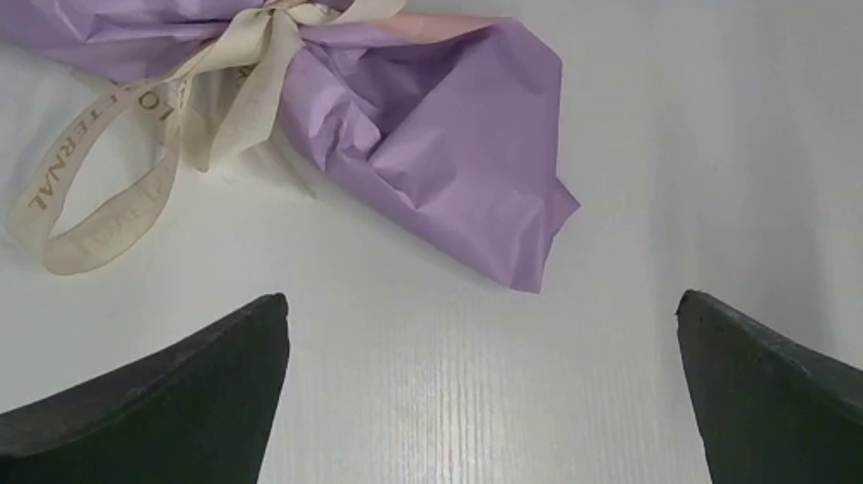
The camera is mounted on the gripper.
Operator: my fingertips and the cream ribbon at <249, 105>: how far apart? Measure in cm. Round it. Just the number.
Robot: 21
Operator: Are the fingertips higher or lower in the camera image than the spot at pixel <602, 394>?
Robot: higher
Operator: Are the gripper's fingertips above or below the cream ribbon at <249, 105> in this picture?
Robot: below
